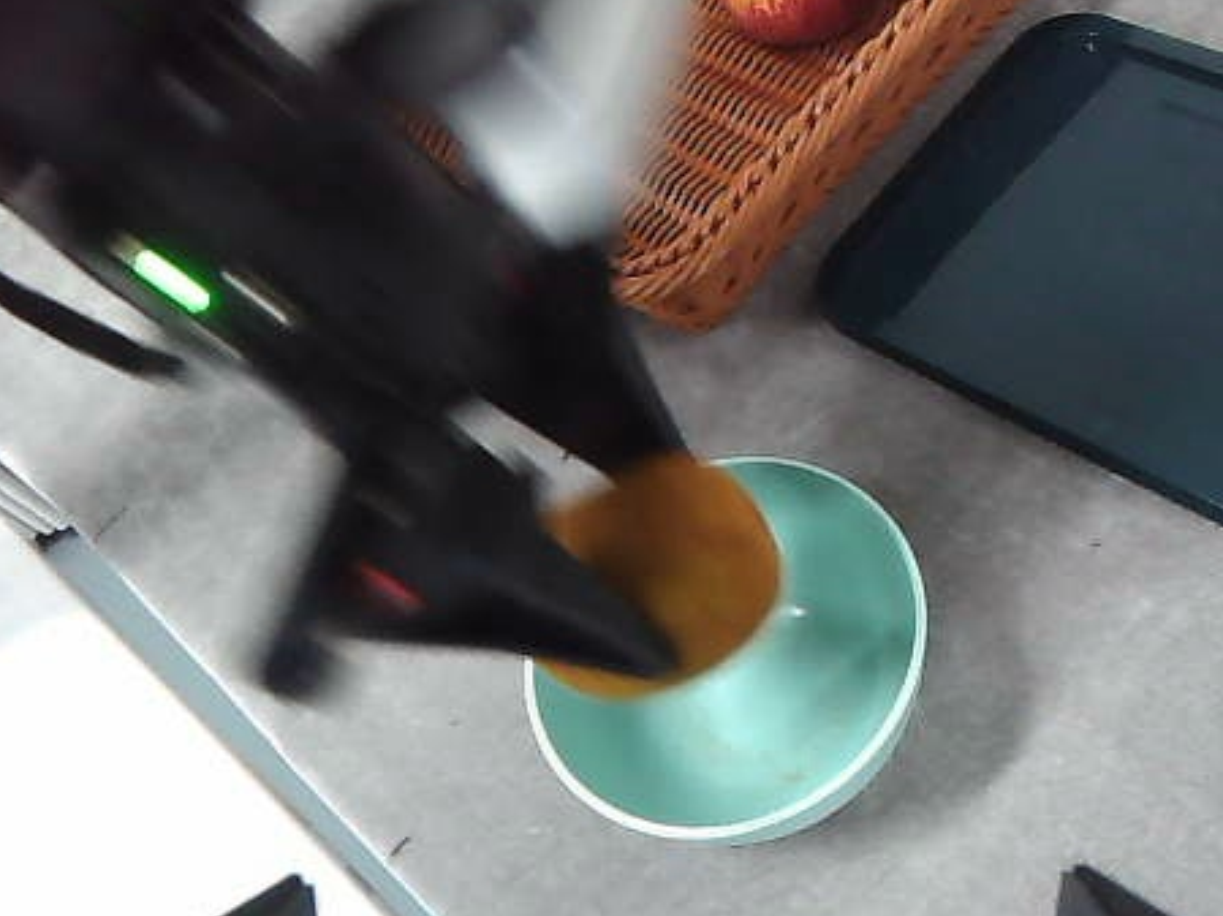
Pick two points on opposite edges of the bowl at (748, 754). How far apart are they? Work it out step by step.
Physical size ~ 11.8 cm
Opposite edges: (605, 817), (893, 521)
Size in pixels = sqrt((893 - 605)**2 + (817 - 521)**2) = 413 px
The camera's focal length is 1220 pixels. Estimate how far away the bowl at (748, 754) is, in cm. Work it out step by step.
Distance from the camera = focal length * physical size / size in pixels = 1220 * 11.8 / 413 = 34.9 cm
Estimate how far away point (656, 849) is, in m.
0.387
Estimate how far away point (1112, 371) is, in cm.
40.6
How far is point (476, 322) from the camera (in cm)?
22.6
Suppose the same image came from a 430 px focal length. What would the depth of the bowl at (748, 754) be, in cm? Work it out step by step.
Distance from the camera = focal length * physical size / size in pixels = 430 * 11.8 / 413 = 12.3 cm
